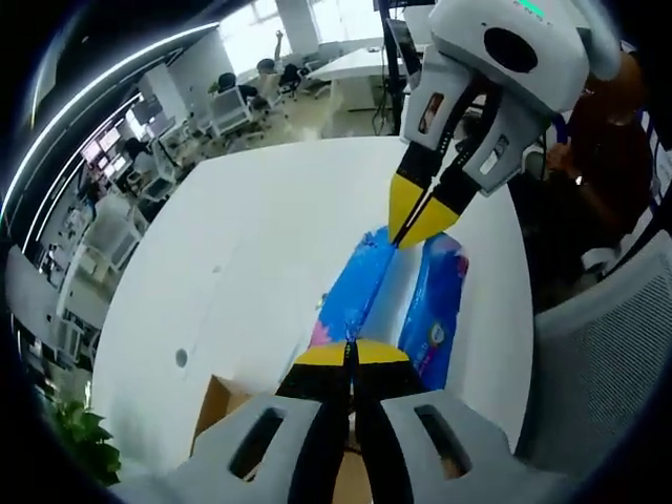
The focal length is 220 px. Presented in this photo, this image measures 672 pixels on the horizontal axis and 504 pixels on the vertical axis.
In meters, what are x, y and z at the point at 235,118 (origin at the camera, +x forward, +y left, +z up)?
(2.186, 1.350, 1.551)

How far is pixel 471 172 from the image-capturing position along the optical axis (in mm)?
106

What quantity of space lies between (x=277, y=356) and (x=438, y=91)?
36.3cm

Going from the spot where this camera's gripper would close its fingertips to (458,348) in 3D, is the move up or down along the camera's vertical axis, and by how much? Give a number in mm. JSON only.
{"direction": "down", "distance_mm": 92}

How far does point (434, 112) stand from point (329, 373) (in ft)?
0.46

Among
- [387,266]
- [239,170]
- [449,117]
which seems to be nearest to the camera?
[449,117]

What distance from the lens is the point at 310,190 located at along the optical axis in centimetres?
50.3

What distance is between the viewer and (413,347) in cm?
11.5

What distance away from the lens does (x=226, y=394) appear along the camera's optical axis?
0.25 metres

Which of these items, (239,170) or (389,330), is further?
(239,170)

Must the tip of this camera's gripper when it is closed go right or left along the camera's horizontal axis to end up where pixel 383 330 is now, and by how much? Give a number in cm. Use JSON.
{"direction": "right", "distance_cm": 2.6}

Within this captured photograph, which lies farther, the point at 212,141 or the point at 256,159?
the point at 212,141

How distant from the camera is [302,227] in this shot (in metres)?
0.44

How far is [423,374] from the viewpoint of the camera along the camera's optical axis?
4.32 inches

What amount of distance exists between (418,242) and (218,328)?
1.250 feet

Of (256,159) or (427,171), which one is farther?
(256,159)

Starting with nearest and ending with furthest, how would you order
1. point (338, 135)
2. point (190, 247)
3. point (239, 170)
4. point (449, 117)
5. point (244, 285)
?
point (449, 117)
point (244, 285)
point (190, 247)
point (239, 170)
point (338, 135)

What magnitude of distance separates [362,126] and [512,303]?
2396 mm

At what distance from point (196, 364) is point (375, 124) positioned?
250.7cm

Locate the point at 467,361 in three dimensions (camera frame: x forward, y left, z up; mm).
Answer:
(239, -166, -160)

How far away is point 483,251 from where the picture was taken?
0.33 m

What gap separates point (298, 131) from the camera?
247.1 cm

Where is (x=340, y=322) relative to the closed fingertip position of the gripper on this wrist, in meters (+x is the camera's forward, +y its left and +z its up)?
(0.013, 0.000, 0.000)

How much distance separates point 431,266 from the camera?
0.481 ft

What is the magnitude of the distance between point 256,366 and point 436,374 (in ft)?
0.95

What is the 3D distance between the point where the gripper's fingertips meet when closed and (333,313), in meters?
0.02

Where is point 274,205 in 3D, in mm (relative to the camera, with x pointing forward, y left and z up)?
(502, 167, 92)
